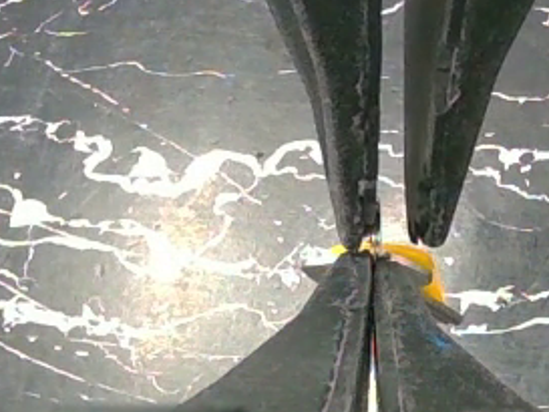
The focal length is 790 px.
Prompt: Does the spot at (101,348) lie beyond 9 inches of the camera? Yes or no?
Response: Yes.

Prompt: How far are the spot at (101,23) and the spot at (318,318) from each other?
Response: 13.8 inches.

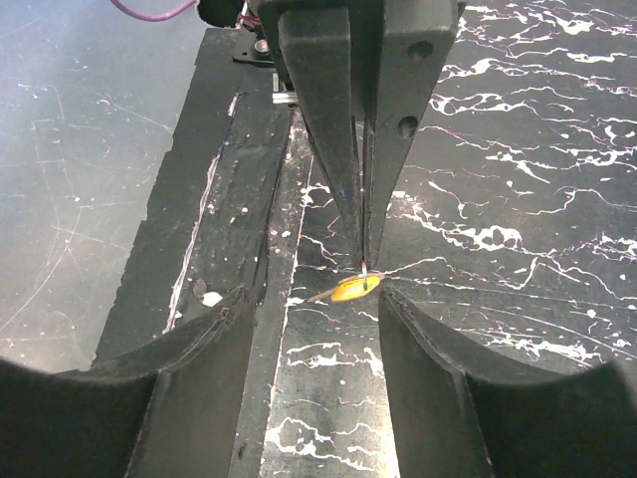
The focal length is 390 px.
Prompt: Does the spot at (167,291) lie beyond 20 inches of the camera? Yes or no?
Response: No.

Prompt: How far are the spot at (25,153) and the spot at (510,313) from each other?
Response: 19.7 inches.

